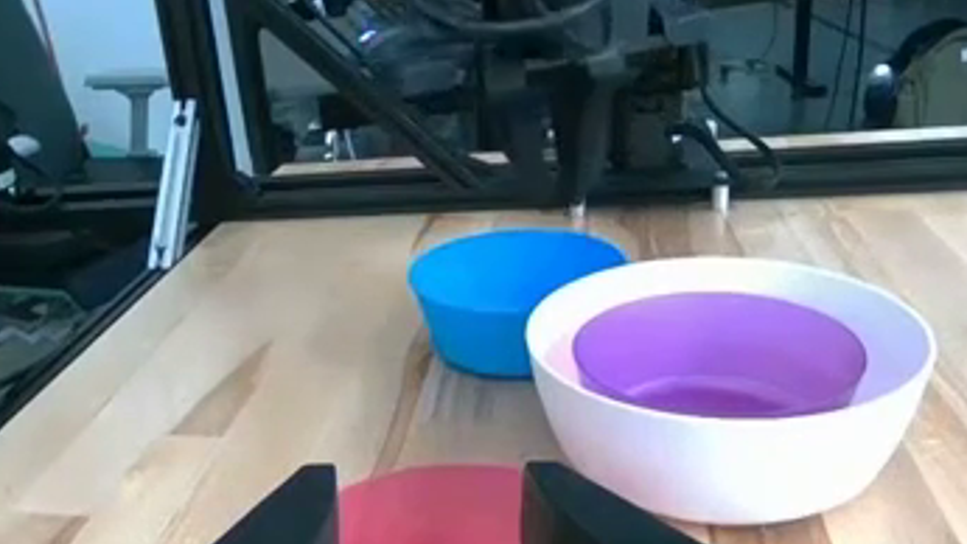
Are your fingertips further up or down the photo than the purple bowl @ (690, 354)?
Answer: Down
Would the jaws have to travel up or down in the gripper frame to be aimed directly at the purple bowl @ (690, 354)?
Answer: Down
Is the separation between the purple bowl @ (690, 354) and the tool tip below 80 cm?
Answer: Yes
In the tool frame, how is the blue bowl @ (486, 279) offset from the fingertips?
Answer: Right: 7.0 cm; down: 9.9 cm; forward: 42.6 cm
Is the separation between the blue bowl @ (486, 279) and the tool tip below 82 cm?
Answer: Yes
